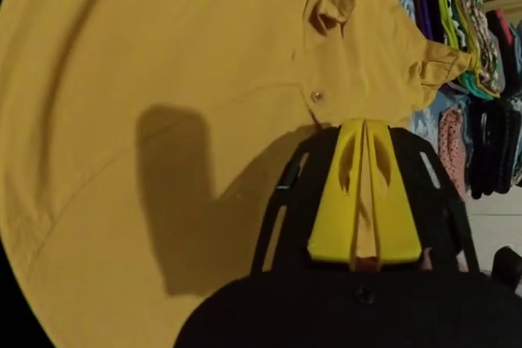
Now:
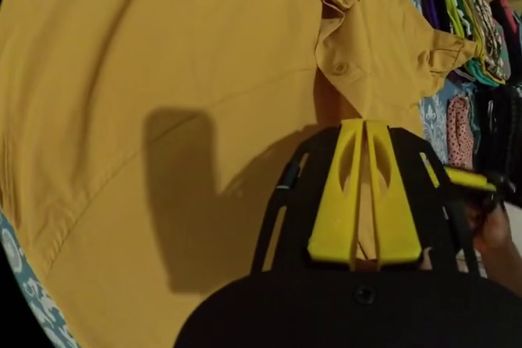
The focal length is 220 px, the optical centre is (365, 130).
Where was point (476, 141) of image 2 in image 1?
[468, 154]
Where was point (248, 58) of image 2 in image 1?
[214, 71]
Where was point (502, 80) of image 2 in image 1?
[497, 93]
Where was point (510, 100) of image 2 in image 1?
[504, 113]
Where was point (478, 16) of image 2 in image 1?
[474, 27]
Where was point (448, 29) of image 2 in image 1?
[442, 40]
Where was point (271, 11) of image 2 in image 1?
[244, 18]
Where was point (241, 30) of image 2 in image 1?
[208, 39]
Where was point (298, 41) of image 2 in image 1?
[273, 52]
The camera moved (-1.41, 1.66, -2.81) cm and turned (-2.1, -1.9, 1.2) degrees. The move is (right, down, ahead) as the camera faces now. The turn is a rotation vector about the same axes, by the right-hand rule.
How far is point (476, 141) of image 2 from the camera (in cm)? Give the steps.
Same point in image 1: (468, 154)
Lens distortion: too large to triangulate
Depth by eye ~ 102.8 cm
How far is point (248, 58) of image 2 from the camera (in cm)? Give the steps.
Same point in image 1: (214, 71)
Lens distortion: too large to triangulate
Depth by eye ~ 20.1 cm
